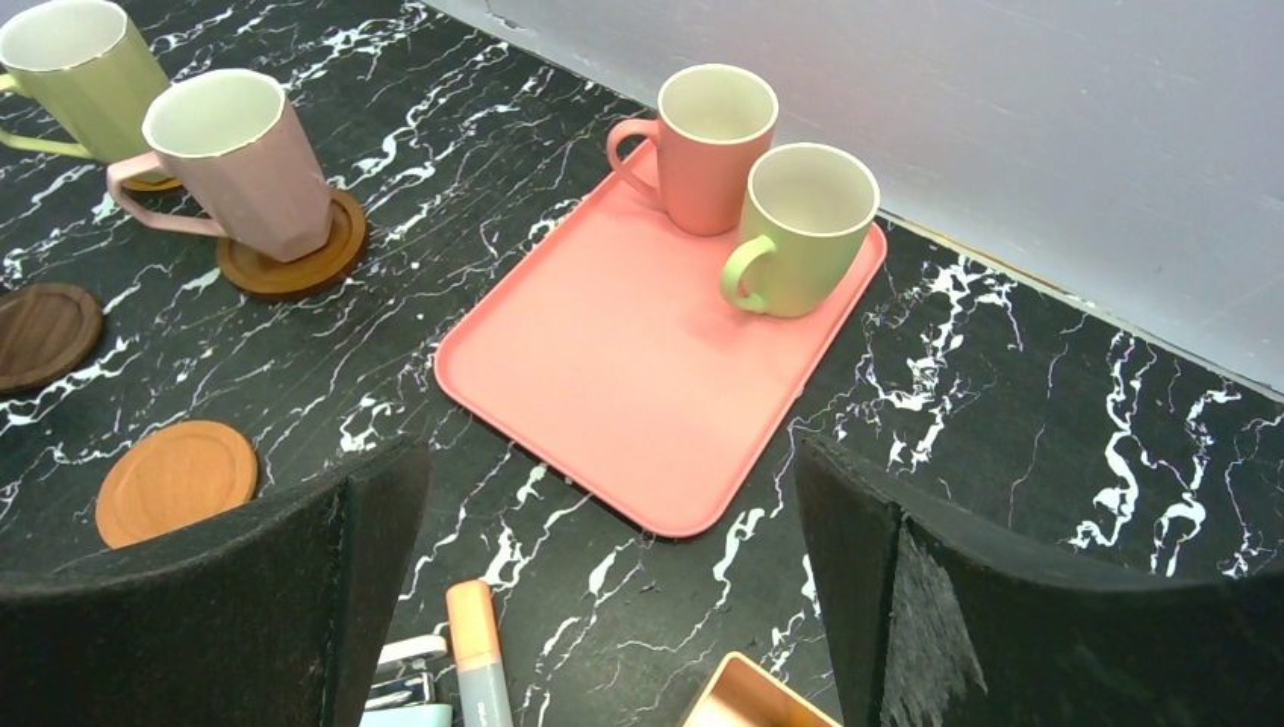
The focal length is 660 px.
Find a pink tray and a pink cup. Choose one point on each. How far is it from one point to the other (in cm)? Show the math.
Pink tray: pixel (635, 379), depth ≈ 45.0 cm
Pink cup: pixel (261, 215), depth ≈ 43.2 cm
Difference across the image ≈ 27.1 cm
Depth difference = 45.0 - 43.2 = 1.8 cm
Straight-line distance = sqrt(difference across the image^2 + depth difference^2) = sqrt(27.1^2 + 1.8^2) = 27.2 cm
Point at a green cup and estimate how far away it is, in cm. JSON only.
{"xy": [77, 59], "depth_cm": 45.9}
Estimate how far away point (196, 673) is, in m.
0.071
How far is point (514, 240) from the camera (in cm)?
51.4
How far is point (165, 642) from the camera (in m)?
0.066
